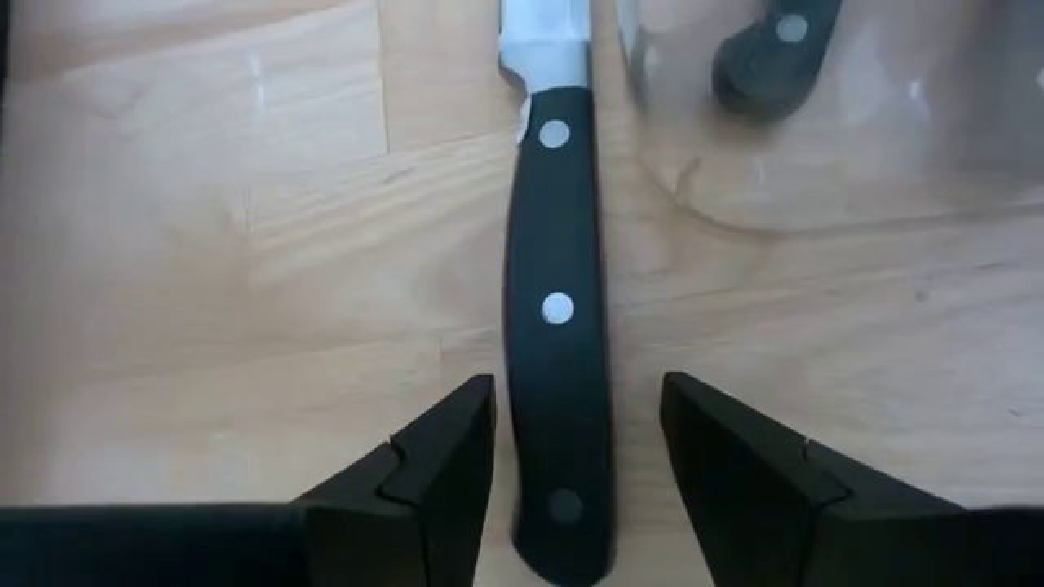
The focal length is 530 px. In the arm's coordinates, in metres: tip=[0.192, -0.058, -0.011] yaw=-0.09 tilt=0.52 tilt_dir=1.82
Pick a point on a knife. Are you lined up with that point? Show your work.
Knife: pixel (555, 383)
Where the gripper would land: (574, 391)
Gap right in the picture ~ -0.003 m
Gap up in the picture ~ 0.002 m
Picture right, in the arm's axes = (cos(yaw), sin(yaw)) = (cos(-0.09), sin(-0.09)) = (0.996, -0.090)
Picture up, in the arm's axes = (-sin(yaw), cos(yaw)) = (0.090, 0.996)
Move = gap right * picture right + gap up * picture up = -0.003 * (0.996, -0.090) + 0.002 * (0.090, 0.996) = (-0.003, 0.002) m
Goal = tip + move = (0.192, -0.058) + (-0.003, 0.002) = (0.189, -0.056) m
Distance to move = sqrt((-0.003)**2 + 0.002**2) = 0.004 m
Lined up (within 0.02 m)? 0.004 < 0.02, so yes
